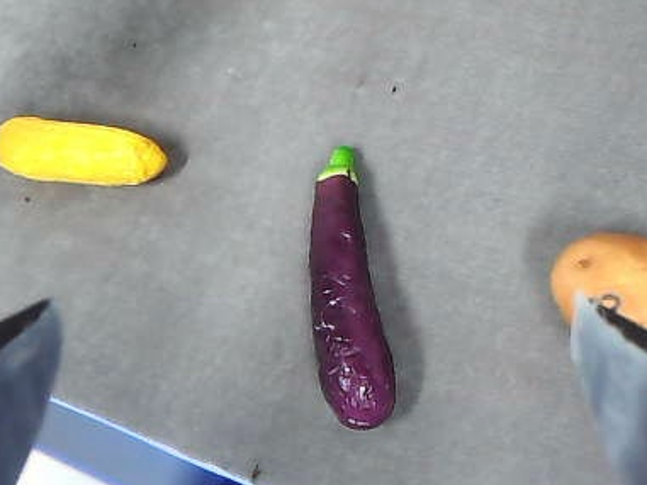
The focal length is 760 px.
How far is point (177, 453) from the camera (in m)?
0.446
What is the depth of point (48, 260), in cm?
52.8
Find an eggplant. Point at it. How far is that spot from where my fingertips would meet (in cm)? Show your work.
Where the fingertips would meet: pixel (325, 318), depth ≈ 13.4 cm
Eggplant: pixel (347, 301), depth ≈ 41.1 cm
Ahead = object depth − fingertip depth = 41.1 − 13.4 = 27.7 cm
Right of the fingertips ≈ 1.2 cm
Down from the fingertips ≈ 4.4 cm
Total distance = √(ahead² + right² + down²) = √(27.7² + 1.2² + 4.4²) = 28.1 cm
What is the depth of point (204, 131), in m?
0.531
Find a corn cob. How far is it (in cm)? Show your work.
Position in the image: (78, 150)
Edge pixels: (77, 182), (84, 123)
Apparent size = √((84 − 77)² + (182 − 123)²) = 59 px
True size ≈ 4.0 cm
Distance from the camera = focal length × true size / apparent size = 760 × 4.0 / 59 = 51.5 cm
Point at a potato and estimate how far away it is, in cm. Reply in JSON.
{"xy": [639, 294], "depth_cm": 35.2}
